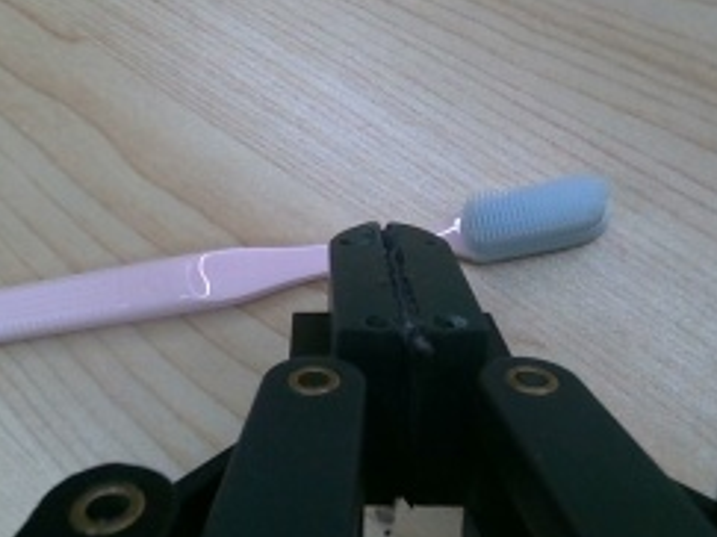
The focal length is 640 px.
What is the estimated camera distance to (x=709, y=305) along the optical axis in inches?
4.90

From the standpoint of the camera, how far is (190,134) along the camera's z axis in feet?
0.497

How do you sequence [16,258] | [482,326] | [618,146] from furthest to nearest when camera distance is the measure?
[16,258], [618,146], [482,326]

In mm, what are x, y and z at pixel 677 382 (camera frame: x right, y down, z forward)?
(60, 21, 123)

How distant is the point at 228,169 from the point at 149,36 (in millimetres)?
44

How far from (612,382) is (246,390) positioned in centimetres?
7.4

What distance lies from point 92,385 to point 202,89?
0.074 meters

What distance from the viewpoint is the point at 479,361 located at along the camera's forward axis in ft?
0.250

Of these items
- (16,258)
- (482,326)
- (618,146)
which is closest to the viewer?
(482,326)

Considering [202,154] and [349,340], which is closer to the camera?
[349,340]

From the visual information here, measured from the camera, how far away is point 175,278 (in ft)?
0.477

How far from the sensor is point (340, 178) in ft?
0.468

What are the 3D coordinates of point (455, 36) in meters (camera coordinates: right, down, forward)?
(0.022, -0.052, 0.144)

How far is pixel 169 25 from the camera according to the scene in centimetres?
15.8

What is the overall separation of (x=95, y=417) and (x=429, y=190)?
0.090m

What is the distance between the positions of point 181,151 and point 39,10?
63mm

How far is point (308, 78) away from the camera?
14.8 centimetres

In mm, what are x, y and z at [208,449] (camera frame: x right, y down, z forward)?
(-32, 39, 137)

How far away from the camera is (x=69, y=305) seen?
0.489 feet

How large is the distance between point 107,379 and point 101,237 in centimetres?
3.4

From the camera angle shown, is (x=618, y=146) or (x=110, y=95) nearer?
(x=618, y=146)

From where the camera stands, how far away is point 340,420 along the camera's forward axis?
6.5cm

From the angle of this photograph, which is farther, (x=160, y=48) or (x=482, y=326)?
(x=160, y=48)
